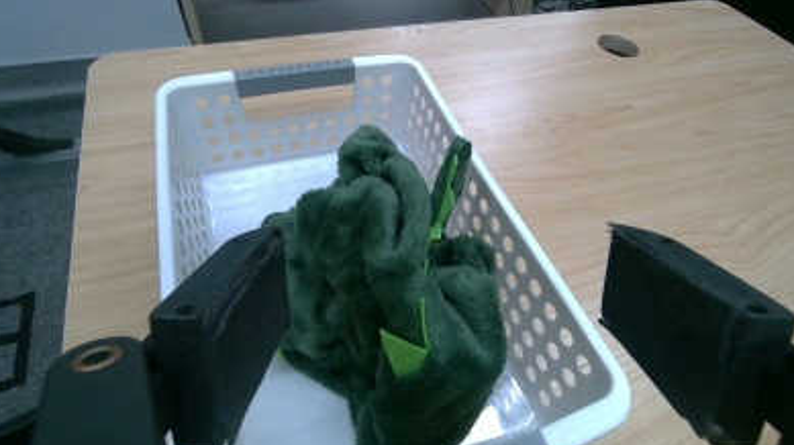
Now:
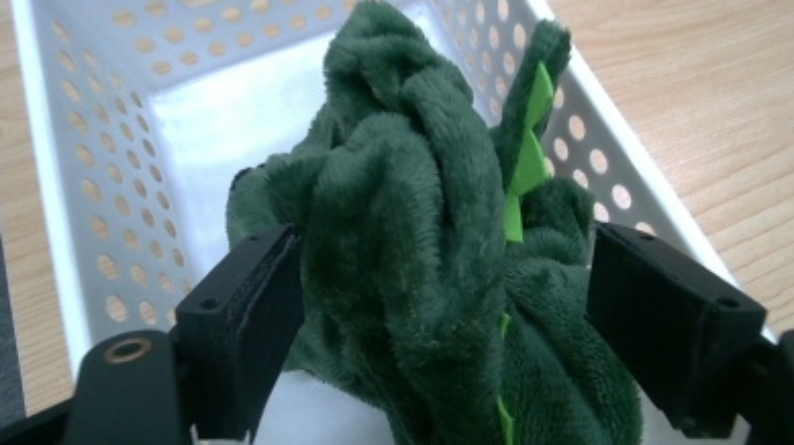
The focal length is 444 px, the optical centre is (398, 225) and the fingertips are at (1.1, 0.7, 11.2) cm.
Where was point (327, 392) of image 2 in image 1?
[302, 381]
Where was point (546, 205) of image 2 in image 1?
[464, 250]
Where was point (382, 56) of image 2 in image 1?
[372, 149]
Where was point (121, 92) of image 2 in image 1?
[191, 166]
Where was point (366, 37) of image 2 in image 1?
[364, 140]
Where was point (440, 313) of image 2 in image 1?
[393, 253]
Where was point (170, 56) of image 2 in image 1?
[227, 151]
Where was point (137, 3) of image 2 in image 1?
[220, 115]
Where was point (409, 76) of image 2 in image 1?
[386, 160]
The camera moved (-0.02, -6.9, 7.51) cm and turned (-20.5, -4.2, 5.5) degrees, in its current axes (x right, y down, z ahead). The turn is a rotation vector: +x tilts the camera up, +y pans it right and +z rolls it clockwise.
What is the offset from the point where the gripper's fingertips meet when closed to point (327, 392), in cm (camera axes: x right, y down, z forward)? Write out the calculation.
Same point in image 1: (302, 381)
Lens distortion: small
Corrected for the turn = (302, 381) rotated by (20.5, 4.2, -5.5) degrees = (347, 222)
Shift in y = 222 - 392 = -170 px
Pixels from centre = 222 - 225 = -3 px
Depth = (focal length × move down - pixels from centre × move ahead) / shift = (444 × (-6.9) - (-3) × 7.51) / (-170) = (-3063.6 - (-22.53)) / (-170) = -3041.07 / (-170) = 17.9 cm
Right of the camera = (x - centre x) × depth / focal length = (327 - 398) × 17.9 / 444 = -2.9 cm
Down from the camera = (y - centre y) × depth / focal length = (392 - 225) × 17.9 / 444 = 6.7 cm
Offset = (right, down, depth) - fingertips = (-2.9, 6.7, 17.9) - (1.1, 0.7, 11.2) = (-4.0, 6.0, 6.7) cm
Between the fingers? no
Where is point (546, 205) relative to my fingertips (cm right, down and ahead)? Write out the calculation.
Same point in image 1: (464, 250)
Lens distortion: small
Corrected for the turn = (464, 250) rotated by (20.5, 4.2, -5.5) degrees = (496, 78)
Shift in y = 78 - 205 = -127 px
Pixels from centre = 78 - 225 = -147 px
Depth = (focal length × move down - pixels from centre × move ahead) / shift = (444 × (-6.9) - (-147) × 7.51) / (-127) = (-3063.6 - (-1103.97)) / (-127) = -1959.63 / (-127) = 15.4 cm
Right of the camera = (x - centre x) × depth / focal length = (546 - 398) × 15.4 / 444 = 5.1 cm
Down from the camera = (y - centre y) × depth / focal length = (205 - 225) × 15.4 / 444 = -0.7 cm
Offset = (right, down, depth) - fingertips = (5.1, -0.7, 15.4) - (1.1, 0.7, 11.2) = (4.0, -1.4, 4.2) cm
Between the fingers? no
